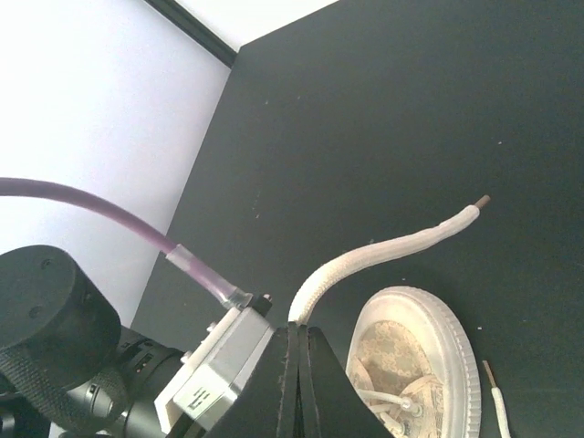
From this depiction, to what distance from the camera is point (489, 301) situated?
284mm

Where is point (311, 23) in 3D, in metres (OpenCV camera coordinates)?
(0.041, -0.348, 0.626)

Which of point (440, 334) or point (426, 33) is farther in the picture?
point (426, 33)

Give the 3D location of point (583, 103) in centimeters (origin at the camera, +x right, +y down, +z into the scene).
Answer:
(24.0, -9.5, 28.7)

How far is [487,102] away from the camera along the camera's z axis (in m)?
0.345

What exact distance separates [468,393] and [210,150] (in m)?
0.616

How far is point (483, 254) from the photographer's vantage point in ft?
0.985

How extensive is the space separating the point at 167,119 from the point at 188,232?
0.284m

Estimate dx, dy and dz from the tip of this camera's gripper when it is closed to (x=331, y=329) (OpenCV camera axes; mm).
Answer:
(43, 83, 282)

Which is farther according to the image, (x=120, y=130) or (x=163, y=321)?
(x=120, y=130)

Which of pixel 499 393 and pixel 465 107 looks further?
pixel 465 107

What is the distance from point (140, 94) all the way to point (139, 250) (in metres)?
0.331

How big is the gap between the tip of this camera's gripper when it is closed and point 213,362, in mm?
64

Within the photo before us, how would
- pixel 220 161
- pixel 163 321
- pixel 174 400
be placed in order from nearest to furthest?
1. pixel 174 400
2. pixel 163 321
3. pixel 220 161

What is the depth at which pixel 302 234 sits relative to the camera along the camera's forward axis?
1.500ft

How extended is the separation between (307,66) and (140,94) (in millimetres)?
376

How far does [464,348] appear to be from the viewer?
26.5cm

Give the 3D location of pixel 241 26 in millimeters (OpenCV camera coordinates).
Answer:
(-100, -413, 758)

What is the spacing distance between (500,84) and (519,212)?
13.5 cm

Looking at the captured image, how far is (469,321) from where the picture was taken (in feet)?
0.949

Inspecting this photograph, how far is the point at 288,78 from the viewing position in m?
0.615

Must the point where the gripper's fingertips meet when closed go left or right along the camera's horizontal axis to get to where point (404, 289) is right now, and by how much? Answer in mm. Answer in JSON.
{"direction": "right", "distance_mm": 94}

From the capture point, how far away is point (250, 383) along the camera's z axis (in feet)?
0.206

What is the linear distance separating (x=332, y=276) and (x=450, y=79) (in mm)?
370

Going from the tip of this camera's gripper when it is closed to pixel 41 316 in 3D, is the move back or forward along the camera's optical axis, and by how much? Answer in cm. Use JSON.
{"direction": "forward", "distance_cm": 6.3}

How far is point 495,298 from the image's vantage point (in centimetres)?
28.2

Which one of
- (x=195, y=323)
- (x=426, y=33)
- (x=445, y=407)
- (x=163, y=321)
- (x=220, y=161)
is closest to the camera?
(x=445, y=407)
